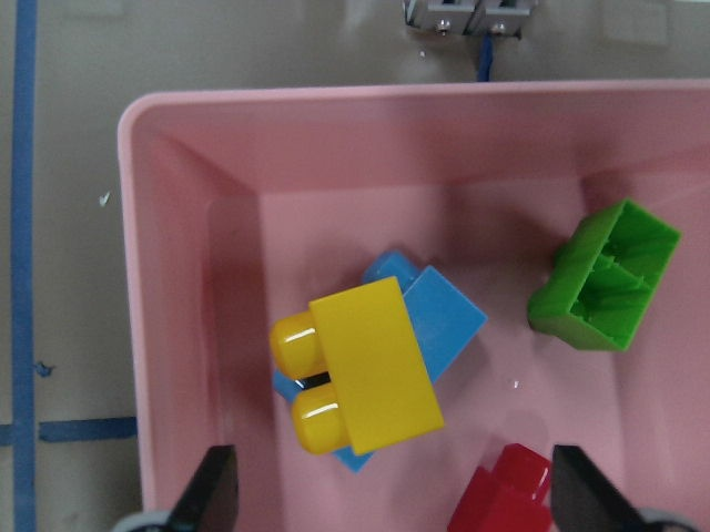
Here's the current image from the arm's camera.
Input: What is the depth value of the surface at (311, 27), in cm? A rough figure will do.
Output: 30 centimeters, roughly.
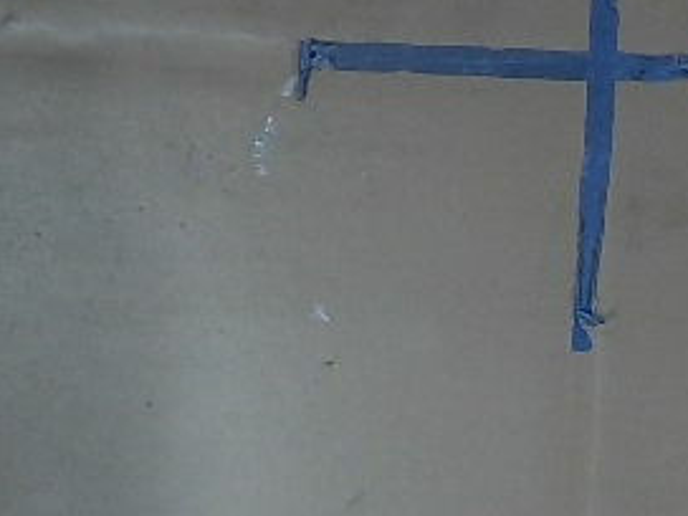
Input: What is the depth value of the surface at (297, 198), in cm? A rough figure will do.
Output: 43 centimeters, roughly.
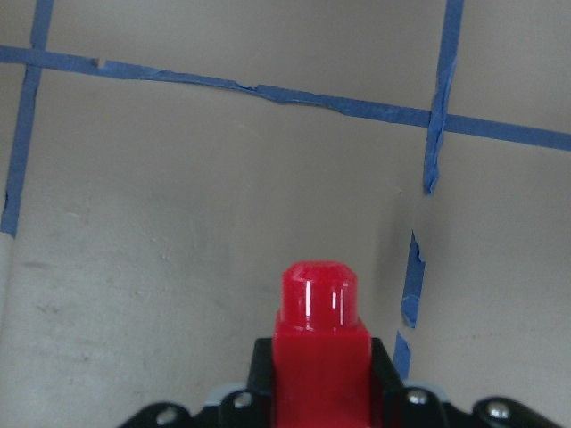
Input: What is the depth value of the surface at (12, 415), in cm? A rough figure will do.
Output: 24 centimeters, roughly.
